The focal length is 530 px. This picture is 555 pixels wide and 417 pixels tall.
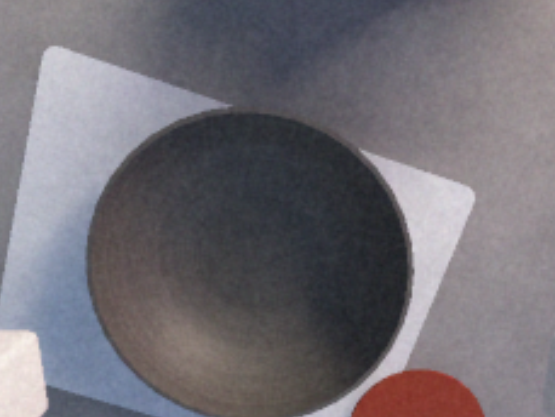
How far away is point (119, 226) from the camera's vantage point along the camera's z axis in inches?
12.08

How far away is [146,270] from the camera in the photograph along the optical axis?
32.5cm

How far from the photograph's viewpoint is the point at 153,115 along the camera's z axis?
0.331 meters

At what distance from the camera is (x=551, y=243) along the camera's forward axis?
12.97 inches

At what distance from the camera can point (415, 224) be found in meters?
0.331

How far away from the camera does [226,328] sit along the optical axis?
0.340 meters

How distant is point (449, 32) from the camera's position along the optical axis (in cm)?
31.6

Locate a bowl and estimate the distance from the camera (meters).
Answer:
[250, 265], 0.337 meters

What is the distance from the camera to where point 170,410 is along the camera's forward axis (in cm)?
35.9
